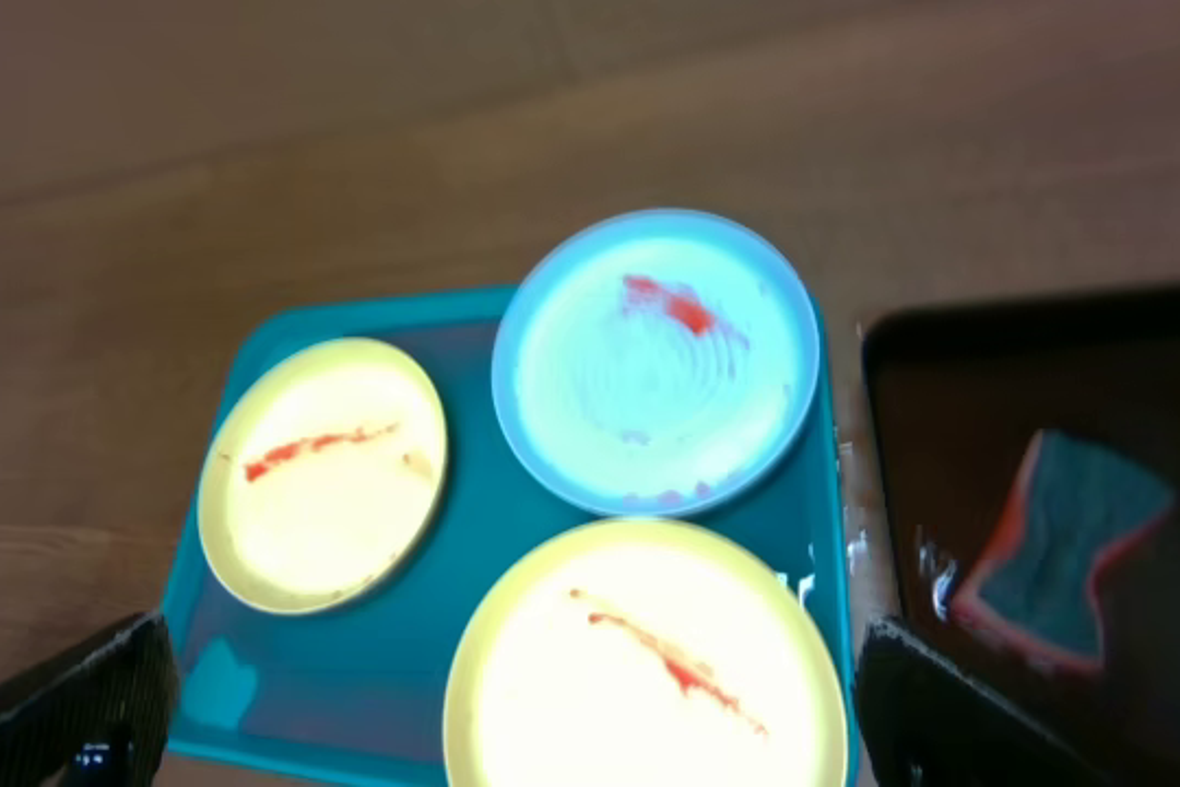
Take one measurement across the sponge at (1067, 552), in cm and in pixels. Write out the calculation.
Physical span ~ 9.7 cm
Endpoints: (1018, 650), (1118, 453)
Span in the image = sqrt((1118 - 1018)**2 + (650 - 453)**2) = 221 px
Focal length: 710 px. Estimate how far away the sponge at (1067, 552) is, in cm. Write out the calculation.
Depth = focal length * physical span / span in the image = 710 * 9.7 / 221 = 31.2 cm
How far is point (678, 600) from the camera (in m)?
0.36
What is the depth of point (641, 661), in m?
0.35
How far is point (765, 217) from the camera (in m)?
0.45
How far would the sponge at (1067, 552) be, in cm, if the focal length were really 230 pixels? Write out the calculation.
Depth = focal length * physical span / span in the image = 230 * 9.7 / 221 = 10.1 cm
